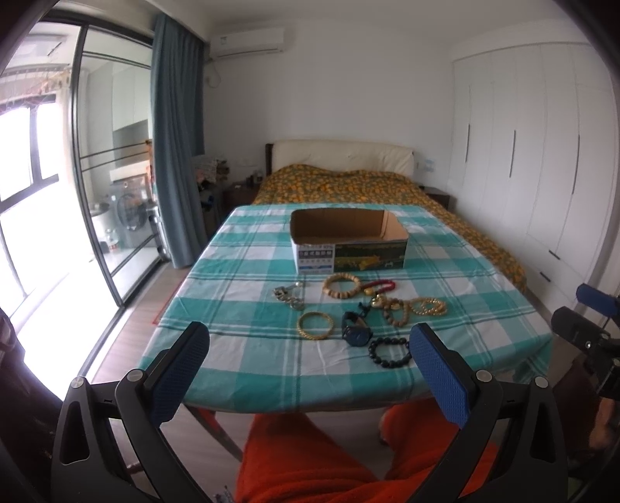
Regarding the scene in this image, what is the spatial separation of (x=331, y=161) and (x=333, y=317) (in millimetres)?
2361

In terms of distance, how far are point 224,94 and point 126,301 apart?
95.40 inches

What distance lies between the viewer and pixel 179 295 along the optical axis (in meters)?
0.49

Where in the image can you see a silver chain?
(289, 296)

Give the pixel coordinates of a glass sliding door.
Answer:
(112, 174)

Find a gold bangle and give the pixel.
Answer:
(315, 326)

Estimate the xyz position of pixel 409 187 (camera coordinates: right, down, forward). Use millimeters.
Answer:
(1122, -767, 2400)

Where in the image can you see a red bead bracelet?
[382, 287]

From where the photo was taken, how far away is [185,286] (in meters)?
0.51

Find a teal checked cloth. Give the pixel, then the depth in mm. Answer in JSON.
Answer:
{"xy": [240, 348], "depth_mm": 370}

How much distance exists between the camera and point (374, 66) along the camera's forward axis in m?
2.07

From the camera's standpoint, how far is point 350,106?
2.34 m

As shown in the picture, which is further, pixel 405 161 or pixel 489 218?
pixel 405 161

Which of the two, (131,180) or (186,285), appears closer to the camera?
(186,285)

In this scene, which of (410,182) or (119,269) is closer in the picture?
(119,269)

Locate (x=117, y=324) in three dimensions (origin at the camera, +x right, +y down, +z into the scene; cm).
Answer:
(-140.0, 50.4, 129.8)

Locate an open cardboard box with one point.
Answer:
[349, 240]

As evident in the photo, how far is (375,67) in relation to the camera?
2.08 metres

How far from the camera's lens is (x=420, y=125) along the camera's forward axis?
2.44 metres

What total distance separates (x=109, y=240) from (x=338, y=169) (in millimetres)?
2885

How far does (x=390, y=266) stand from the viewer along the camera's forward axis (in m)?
0.58

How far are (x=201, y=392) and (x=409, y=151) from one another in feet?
9.69

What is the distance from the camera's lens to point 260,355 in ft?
1.18
